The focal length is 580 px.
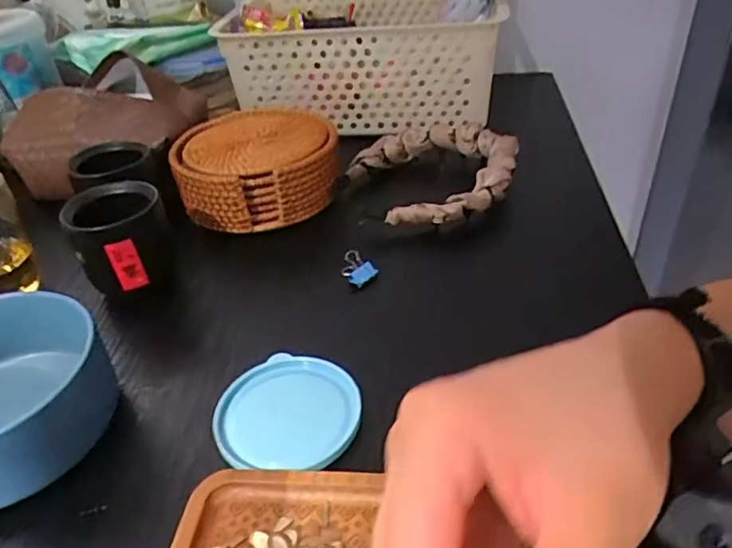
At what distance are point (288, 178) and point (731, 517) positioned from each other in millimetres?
364

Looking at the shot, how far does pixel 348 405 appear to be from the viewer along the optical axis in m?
0.334

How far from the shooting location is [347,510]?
0.272 metres

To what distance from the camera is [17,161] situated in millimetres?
540

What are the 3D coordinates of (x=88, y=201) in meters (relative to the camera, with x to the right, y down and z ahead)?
(-0.207, -0.054, 0.433)

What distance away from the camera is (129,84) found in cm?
60.3

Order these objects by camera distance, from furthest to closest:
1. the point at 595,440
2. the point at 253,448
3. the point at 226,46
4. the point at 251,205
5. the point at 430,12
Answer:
the point at 430,12 > the point at 226,46 > the point at 251,205 > the point at 253,448 > the point at 595,440

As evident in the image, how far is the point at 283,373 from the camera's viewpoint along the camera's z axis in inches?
14.15

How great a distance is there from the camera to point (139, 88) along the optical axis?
0.605 metres

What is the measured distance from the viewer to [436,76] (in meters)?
0.581

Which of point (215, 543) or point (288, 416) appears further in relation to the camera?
point (288, 416)

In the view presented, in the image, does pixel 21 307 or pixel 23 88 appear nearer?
pixel 21 307

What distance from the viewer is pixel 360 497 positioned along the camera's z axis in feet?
0.899

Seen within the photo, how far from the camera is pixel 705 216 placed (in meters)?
1.427

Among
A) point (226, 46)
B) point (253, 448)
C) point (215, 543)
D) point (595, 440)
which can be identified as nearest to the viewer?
point (595, 440)

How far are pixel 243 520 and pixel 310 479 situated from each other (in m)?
0.036

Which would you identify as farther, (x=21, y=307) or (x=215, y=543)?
(x=21, y=307)

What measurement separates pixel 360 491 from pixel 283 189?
10.55 inches

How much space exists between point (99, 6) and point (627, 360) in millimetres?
727

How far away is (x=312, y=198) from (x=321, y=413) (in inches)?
8.57

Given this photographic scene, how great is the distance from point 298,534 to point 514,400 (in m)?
0.148

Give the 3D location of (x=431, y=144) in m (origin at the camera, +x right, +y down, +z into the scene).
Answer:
(0.064, -0.127, 0.567)

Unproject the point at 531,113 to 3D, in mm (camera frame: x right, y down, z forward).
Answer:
(221, -214, 772)
